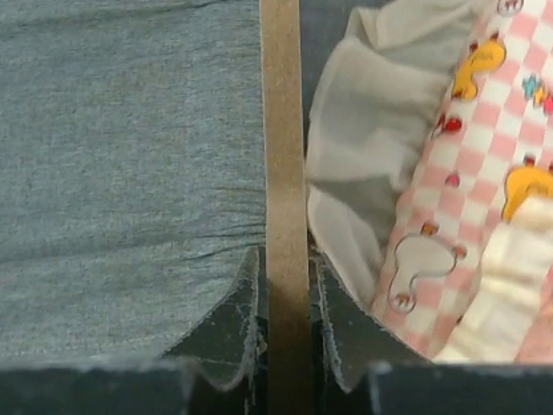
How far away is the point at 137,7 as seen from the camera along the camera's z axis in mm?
322

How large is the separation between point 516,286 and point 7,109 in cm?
31.9

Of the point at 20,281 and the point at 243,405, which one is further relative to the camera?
the point at 20,281

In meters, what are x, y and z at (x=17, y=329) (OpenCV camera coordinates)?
(-0.146, 0.069, 0.300)

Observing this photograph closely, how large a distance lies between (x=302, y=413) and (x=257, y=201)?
206 mm

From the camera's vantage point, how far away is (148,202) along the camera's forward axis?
0.30 meters

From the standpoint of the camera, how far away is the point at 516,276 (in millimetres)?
295

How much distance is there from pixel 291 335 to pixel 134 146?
0.765 feet

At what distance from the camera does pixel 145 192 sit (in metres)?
0.31

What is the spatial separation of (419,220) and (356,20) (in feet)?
0.52

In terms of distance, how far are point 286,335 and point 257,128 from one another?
0.22 meters

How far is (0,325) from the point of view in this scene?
0.30 metres

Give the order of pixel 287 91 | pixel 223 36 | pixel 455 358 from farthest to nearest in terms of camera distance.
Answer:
pixel 223 36 > pixel 455 358 > pixel 287 91

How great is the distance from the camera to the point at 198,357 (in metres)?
0.08

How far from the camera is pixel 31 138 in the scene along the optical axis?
0.31 metres

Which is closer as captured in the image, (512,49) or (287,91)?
(287,91)

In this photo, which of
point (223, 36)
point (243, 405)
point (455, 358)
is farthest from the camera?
point (223, 36)

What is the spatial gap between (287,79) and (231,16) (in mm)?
222

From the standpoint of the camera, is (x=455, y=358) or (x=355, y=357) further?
(x=455, y=358)

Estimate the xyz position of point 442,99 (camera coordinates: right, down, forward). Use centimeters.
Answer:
(11.4, -7.4, 35.0)

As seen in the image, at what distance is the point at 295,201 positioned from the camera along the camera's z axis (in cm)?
10.9

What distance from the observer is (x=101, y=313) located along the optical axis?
11.74 inches

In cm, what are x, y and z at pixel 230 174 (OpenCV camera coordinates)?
(-2.6, -1.9, 30.4)
